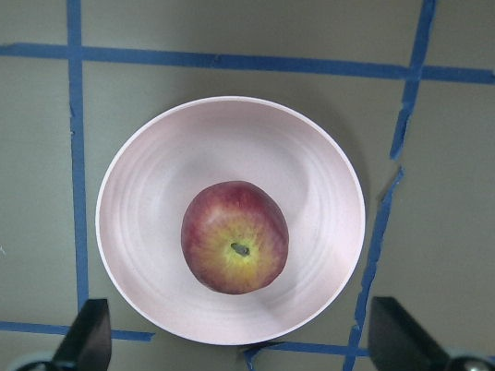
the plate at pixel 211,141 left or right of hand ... left
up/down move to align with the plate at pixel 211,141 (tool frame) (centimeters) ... up by 5.1
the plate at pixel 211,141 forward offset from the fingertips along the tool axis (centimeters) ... 17.0
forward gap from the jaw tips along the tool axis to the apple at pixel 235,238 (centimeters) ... 11.1
